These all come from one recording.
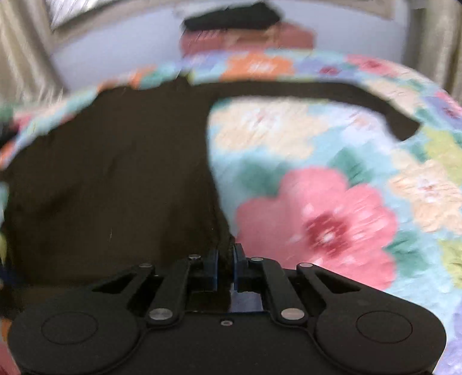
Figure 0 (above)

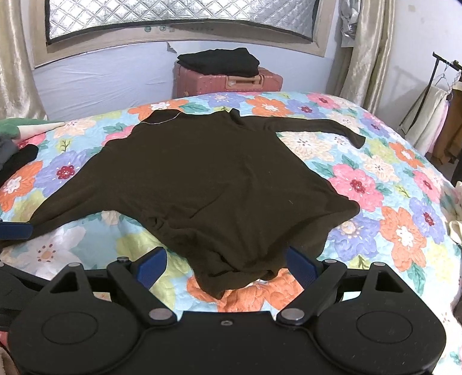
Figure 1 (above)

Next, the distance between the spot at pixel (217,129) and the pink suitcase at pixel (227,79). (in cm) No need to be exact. 36 cm
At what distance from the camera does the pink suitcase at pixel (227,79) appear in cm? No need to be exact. 80 cm
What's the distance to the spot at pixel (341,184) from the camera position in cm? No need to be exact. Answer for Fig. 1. 47 cm
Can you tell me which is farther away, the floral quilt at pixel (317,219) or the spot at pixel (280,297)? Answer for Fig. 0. the floral quilt at pixel (317,219)
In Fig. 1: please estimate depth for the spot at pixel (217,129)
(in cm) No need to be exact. 57 cm
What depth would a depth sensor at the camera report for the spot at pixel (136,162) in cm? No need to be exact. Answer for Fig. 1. 44 cm
